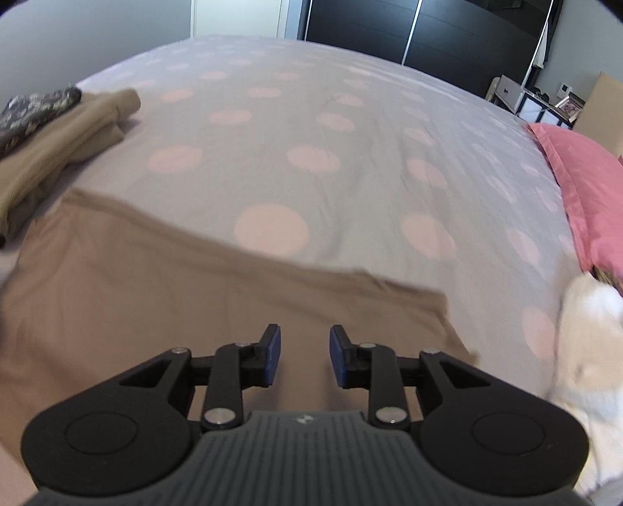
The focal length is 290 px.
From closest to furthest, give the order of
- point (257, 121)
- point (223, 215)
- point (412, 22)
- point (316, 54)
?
point (223, 215)
point (257, 121)
point (316, 54)
point (412, 22)

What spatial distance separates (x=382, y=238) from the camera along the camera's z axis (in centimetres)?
31.4

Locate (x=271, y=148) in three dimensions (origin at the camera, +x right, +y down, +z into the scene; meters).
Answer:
(-0.050, -0.162, 0.395)

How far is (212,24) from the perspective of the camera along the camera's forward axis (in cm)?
180.2

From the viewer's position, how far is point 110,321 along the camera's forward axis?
0.194m

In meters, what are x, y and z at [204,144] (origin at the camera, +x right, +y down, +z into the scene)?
(-0.146, -0.167, 0.379)

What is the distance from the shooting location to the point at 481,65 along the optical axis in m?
1.511

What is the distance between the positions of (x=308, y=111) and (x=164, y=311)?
45.4 centimetres

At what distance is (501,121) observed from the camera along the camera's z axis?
824 millimetres

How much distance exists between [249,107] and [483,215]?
445mm

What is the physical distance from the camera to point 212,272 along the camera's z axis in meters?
0.245

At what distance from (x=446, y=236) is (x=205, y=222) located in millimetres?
284

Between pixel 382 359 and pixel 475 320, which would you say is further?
pixel 475 320

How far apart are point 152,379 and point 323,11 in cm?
247.7

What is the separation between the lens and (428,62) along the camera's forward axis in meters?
1.667

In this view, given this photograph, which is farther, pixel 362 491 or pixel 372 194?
pixel 372 194

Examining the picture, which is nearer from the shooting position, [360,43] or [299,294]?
[299,294]

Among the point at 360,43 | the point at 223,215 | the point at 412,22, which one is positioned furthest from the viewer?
the point at 360,43

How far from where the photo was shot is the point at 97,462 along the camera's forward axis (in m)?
0.034

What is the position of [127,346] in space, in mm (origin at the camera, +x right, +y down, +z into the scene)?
(-136, 65, 186)

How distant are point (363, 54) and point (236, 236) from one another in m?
1.194

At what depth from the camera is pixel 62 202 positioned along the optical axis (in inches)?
9.48

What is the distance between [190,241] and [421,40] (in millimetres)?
2277
